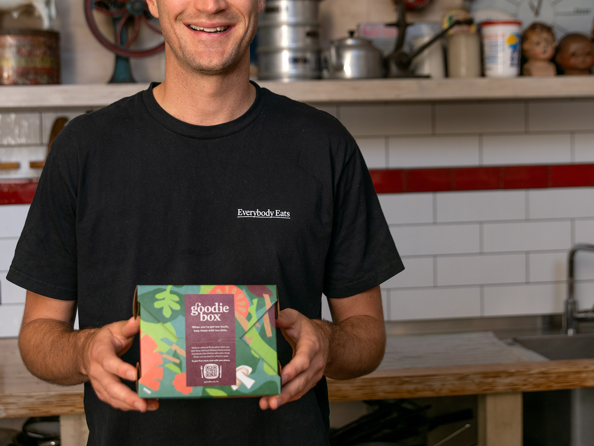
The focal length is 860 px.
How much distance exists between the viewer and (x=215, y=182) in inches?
54.5

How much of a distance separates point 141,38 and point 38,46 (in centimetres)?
41

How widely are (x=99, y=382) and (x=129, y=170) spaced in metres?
0.38

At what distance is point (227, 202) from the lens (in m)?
1.38

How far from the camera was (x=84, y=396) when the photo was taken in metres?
1.65

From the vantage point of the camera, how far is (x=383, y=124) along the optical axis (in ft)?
9.36

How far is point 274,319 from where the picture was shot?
119 centimetres

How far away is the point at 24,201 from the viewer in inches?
105

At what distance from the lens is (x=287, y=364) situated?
1272mm

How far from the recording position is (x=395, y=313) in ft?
9.45

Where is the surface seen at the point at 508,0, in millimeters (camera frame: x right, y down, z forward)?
(688, -729, 2848)

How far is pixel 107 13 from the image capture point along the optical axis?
2.57 m

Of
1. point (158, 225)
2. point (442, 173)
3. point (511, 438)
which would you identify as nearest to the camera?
point (158, 225)

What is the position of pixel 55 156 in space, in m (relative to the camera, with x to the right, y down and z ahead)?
(-0.40, -0.11, 1.40)

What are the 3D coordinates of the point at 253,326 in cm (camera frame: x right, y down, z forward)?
(-6, 14, 117)

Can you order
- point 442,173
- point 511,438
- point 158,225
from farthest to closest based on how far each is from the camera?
1. point 442,173
2. point 511,438
3. point 158,225

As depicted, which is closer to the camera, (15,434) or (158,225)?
(158,225)

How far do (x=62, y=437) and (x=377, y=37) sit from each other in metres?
1.53

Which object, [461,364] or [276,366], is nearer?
[276,366]

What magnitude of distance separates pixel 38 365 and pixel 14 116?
4.78 ft

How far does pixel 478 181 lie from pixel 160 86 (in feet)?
5.47

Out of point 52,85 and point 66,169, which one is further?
point 52,85

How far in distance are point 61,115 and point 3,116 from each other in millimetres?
182
